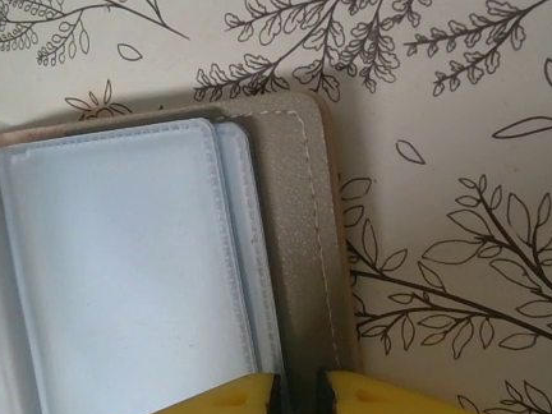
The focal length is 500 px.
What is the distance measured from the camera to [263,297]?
0.091 m

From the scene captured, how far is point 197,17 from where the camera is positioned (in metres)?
0.095

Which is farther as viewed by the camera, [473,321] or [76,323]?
[76,323]

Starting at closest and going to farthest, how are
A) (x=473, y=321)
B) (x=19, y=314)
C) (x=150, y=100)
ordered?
(x=473, y=321)
(x=150, y=100)
(x=19, y=314)

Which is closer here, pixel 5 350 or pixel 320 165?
pixel 320 165

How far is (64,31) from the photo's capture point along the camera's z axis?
0.362 feet

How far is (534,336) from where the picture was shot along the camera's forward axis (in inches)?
3.08

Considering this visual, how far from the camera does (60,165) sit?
0.108 m

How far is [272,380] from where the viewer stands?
0.086 meters

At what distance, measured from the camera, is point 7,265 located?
0.406ft

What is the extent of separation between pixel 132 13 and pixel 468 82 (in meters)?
0.067

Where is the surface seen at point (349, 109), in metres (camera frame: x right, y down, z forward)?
(0.013, -0.017, 0.085)

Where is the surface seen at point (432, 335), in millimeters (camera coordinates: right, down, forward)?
(27, 22, 85)

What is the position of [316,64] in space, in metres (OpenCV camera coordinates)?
(0.007, -0.025, 0.086)

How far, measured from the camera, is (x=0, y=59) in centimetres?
12.0

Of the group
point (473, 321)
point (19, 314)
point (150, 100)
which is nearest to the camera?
point (473, 321)

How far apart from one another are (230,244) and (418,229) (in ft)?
0.110

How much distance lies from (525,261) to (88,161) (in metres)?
0.084

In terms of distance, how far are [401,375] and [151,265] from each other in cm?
5.3

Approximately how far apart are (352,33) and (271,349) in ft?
0.190

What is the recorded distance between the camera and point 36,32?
0.114m

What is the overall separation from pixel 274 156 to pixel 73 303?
0.200 ft

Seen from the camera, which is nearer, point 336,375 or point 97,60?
point 336,375
